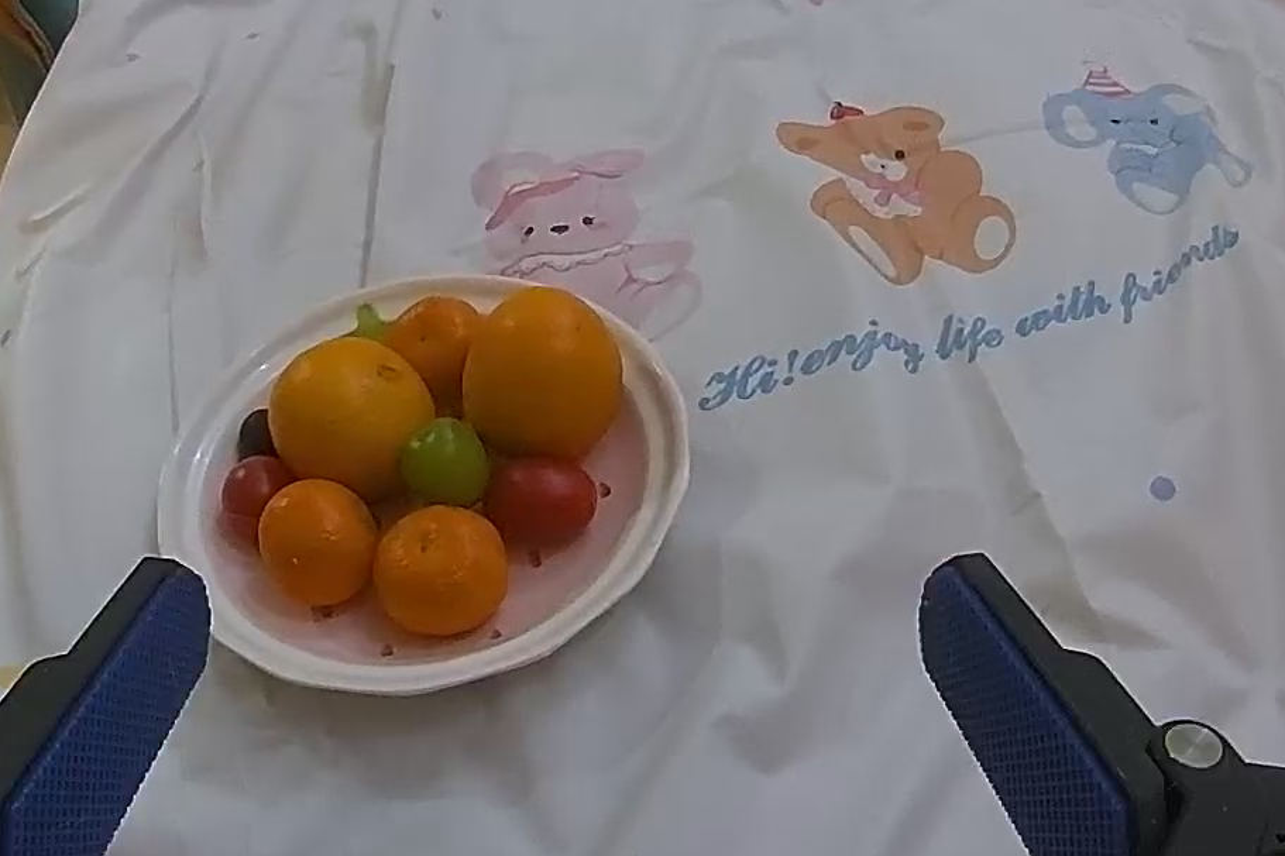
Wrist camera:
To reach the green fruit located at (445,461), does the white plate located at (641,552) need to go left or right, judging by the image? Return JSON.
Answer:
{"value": "left"}
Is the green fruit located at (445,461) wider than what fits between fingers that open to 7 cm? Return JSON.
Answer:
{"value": false}
